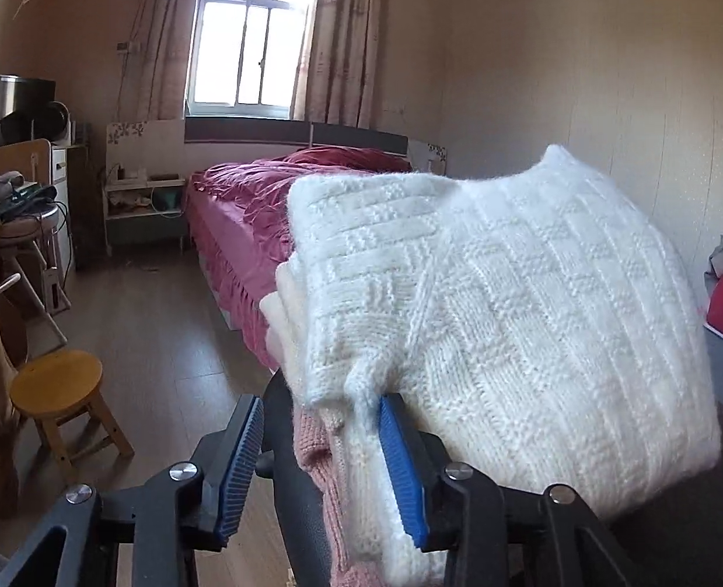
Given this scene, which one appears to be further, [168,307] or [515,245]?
[168,307]

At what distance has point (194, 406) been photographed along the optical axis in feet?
2.830

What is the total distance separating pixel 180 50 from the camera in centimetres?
175.0

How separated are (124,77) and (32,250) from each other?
1.521 metres

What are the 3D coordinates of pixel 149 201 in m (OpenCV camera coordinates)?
(-1.247, -0.566, 1.829)

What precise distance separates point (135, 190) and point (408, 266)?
218.4 cm

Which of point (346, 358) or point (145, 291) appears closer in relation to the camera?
point (346, 358)

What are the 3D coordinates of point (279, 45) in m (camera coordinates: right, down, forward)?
(-0.574, -1.941, 2.266)

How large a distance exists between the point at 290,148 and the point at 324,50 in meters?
0.897

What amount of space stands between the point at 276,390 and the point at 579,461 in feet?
0.727

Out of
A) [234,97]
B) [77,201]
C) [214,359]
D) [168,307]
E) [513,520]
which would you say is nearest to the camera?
[513,520]

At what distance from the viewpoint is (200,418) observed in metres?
0.828

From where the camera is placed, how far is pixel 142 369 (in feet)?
3.114

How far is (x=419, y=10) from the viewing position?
267.0cm

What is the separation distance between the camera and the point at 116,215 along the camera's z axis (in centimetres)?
169.6

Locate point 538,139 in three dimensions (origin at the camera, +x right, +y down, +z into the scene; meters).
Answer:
(1.466, -1.250, 2.495)

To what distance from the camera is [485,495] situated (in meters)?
0.066

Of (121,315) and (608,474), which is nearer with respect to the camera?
(608,474)

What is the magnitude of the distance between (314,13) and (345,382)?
303.7cm

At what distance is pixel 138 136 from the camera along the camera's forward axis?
176.9 centimetres

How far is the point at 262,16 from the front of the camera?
82.43 inches

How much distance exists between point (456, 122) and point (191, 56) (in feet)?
7.991

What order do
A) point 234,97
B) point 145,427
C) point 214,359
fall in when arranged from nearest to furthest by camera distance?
point 145,427
point 214,359
point 234,97
